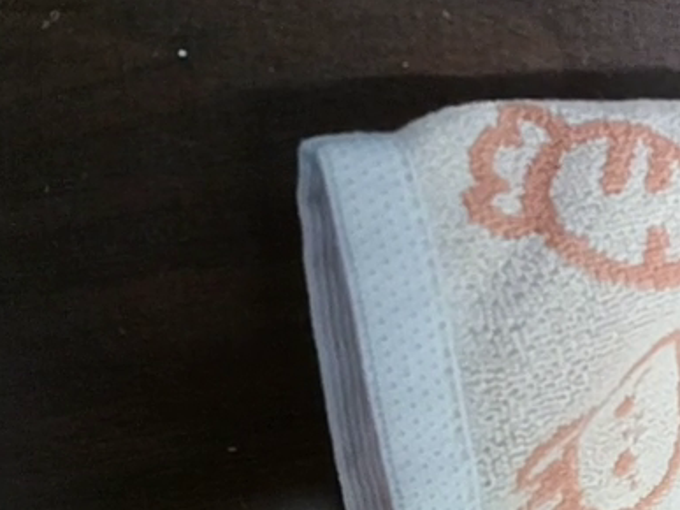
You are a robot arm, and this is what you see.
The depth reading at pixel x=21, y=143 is 0.105m.
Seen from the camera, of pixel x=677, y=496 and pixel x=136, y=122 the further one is pixel x=677, y=496.
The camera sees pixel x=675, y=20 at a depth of 0.134m.
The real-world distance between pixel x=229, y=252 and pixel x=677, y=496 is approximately 0.130m.
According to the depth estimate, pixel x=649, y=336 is 0.123m from the camera.
